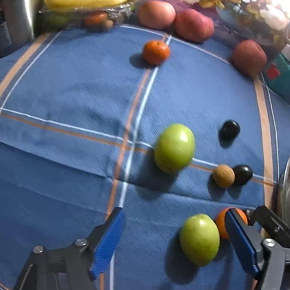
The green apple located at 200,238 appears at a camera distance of 117 millimetres.
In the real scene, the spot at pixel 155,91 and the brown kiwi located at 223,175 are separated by 132 millimetres, point to point.
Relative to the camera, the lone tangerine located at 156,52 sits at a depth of 201 millimetres.
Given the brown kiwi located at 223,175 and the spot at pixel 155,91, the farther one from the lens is the spot at pixel 155,91.
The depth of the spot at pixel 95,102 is 181 millimetres.
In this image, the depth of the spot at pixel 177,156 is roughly 142 millimetres.
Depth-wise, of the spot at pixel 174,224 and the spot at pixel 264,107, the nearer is the spot at pixel 174,224.
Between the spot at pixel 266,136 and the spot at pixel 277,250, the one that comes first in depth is the spot at pixel 277,250.
